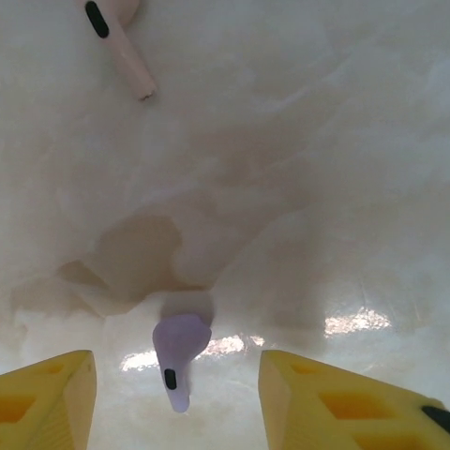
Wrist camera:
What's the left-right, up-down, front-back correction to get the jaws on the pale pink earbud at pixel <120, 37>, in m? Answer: 0.013 metres left, 0.075 metres up and 0.028 metres forward, gripper frame.
